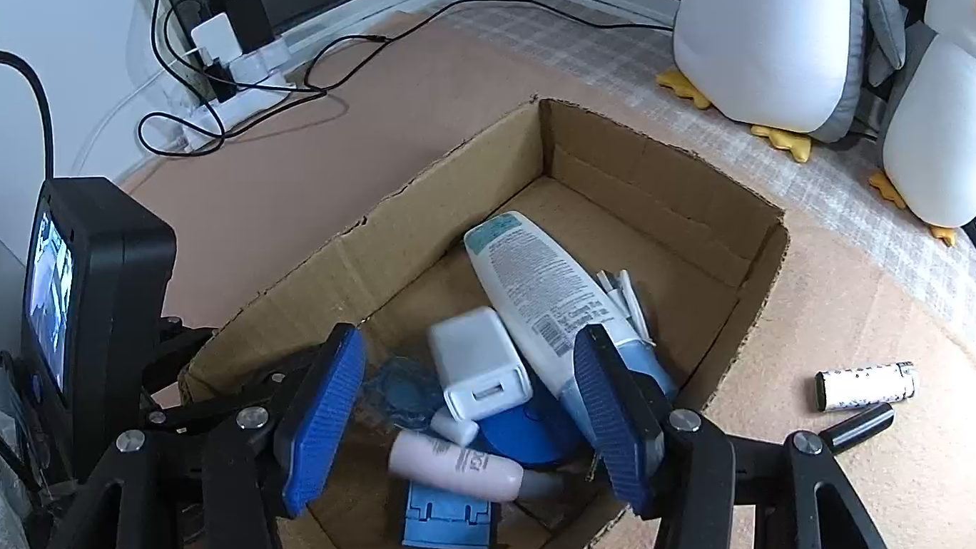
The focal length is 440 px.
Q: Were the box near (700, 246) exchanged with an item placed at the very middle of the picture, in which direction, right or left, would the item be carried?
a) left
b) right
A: b
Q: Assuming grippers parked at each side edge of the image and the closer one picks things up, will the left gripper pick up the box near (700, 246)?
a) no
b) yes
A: a
